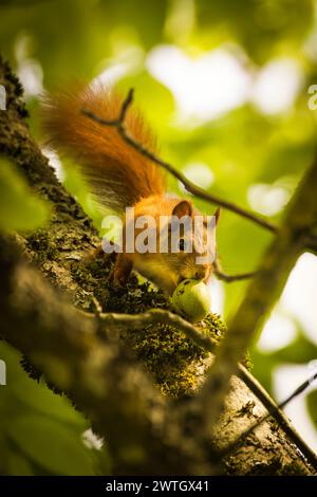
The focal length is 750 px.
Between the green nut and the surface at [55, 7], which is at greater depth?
green nut
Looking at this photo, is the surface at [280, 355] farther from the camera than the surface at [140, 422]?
yes
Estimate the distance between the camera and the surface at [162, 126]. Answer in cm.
74.3
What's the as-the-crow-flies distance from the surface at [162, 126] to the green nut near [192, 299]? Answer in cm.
22.6
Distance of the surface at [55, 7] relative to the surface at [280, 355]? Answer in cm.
34.4
